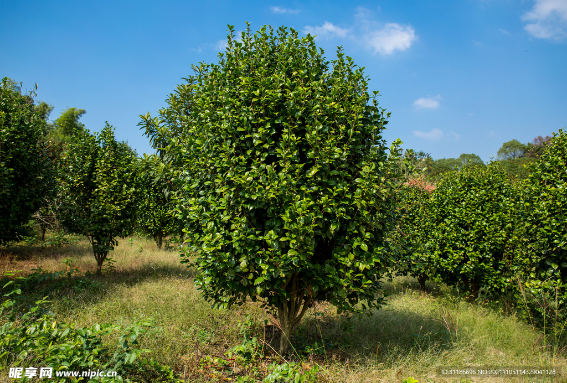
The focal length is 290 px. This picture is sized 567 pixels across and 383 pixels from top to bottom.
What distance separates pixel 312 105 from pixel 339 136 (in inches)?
19.0

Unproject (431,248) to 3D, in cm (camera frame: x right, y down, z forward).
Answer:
(390, 149, 760)

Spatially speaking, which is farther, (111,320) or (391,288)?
(391,288)

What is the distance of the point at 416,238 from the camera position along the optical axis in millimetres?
8266

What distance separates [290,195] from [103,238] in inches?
255

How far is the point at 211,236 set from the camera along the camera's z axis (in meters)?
3.14

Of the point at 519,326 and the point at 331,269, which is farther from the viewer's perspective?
the point at 519,326

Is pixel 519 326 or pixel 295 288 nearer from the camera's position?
pixel 295 288

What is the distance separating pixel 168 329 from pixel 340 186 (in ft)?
11.4

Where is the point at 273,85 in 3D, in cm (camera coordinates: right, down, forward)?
(-12, -125, 339)

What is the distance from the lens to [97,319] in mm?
4691

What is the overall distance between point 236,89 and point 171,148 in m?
1.47

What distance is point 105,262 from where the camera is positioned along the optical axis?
9.42m

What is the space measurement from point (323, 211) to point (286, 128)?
3.65ft

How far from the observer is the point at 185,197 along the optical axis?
12.8ft

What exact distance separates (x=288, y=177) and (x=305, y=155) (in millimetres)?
541

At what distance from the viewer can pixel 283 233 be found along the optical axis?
3.13 meters

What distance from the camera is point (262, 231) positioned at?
3340 millimetres

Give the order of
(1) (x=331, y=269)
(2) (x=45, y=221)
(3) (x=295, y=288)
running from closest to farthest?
(1) (x=331, y=269) → (3) (x=295, y=288) → (2) (x=45, y=221)

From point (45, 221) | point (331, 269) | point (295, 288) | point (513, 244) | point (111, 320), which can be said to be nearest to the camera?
point (331, 269)

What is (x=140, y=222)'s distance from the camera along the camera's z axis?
13.1 meters

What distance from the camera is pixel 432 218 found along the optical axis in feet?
25.6

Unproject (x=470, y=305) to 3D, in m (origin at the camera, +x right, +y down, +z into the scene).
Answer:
(4.48, 2.73, 6.92)
